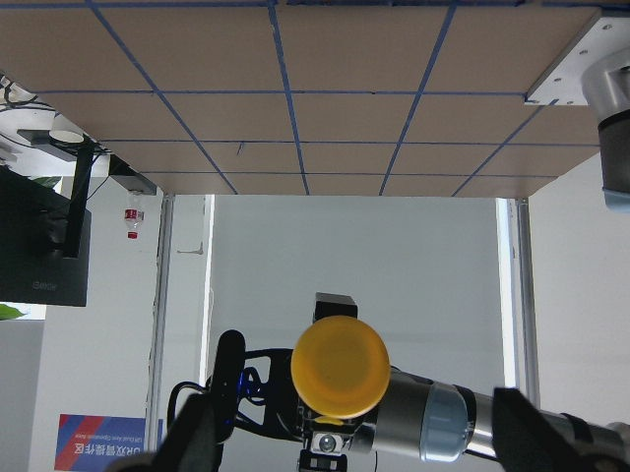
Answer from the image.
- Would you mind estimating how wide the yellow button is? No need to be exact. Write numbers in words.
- Four centimetres.
